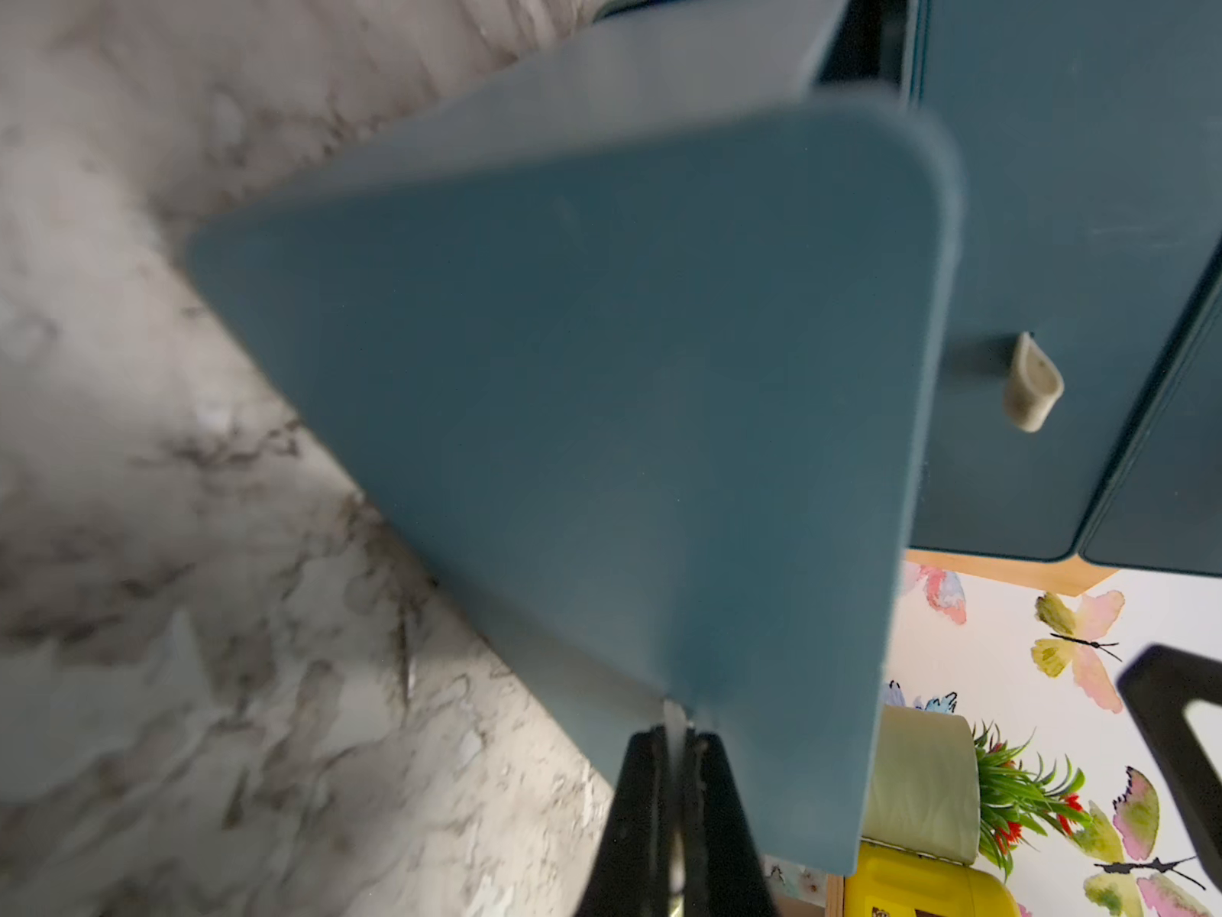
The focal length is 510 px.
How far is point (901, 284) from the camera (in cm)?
4.2
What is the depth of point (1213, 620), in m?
0.533
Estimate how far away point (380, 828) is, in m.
0.082
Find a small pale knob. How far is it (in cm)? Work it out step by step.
Position in the image: (1036, 383)
Opposite edges: (1024, 431), (1043, 352)
Size in the image = √((1043 - 1024)² + (431 - 352)²) = 81 px
Actual size ≈ 2.2 cm
Distance = focal length · actual size / size in the image = 510 · 2.2 / 81 = 13.9 cm
